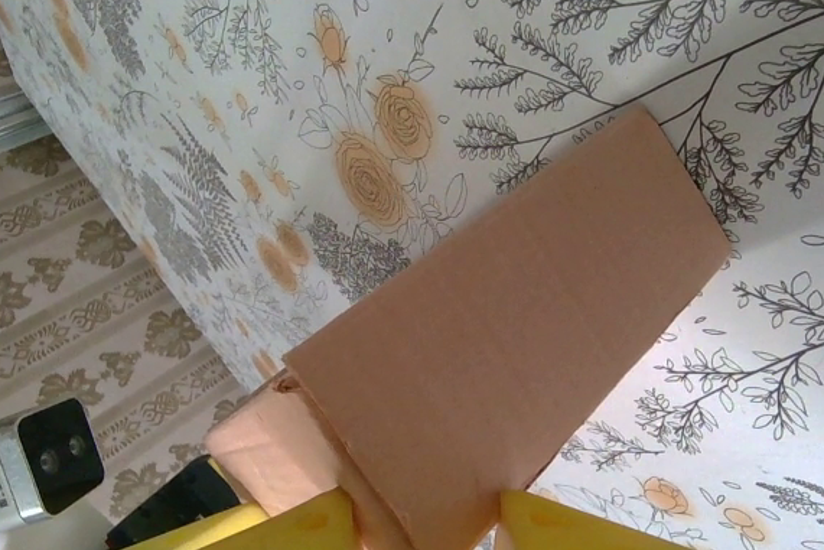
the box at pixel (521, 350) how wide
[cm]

Best guess: 4.2 cm.

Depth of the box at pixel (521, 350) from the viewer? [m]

I'd say 0.101 m.

